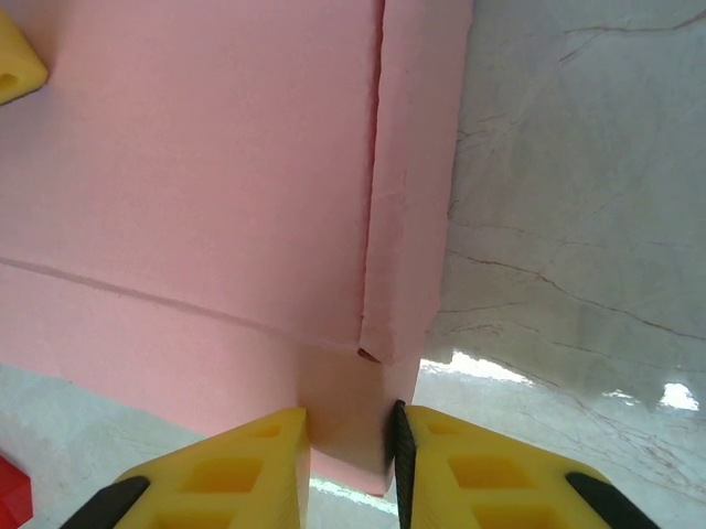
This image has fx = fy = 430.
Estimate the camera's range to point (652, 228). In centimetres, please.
Roughly 8.7 cm from the viewpoint.
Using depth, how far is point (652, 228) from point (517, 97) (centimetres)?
My estimate is 3.9 cm.
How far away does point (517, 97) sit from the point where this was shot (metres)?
It's about 0.092 m away.
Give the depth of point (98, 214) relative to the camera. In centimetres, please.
Close to 10.3 cm.
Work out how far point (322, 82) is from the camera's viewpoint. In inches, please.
Maybe 3.0 in.
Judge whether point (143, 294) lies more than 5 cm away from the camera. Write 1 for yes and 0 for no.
1
